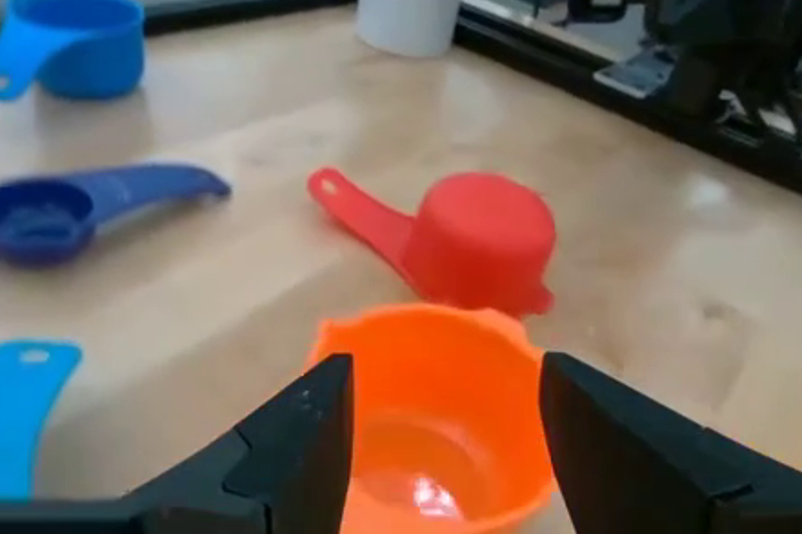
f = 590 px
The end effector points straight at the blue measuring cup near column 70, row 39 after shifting 20.5 centimeters left and 7.6 centimeters up.
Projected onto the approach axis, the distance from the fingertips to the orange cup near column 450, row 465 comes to 9.1 centimeters.
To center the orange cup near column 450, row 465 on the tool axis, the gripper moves 1.0 centimeters right and 8.5 centimeters down.
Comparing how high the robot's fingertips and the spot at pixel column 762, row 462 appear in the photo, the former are higher.
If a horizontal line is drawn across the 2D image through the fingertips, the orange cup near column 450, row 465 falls below it.
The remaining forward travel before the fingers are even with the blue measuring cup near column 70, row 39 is 27.9 centimeters.
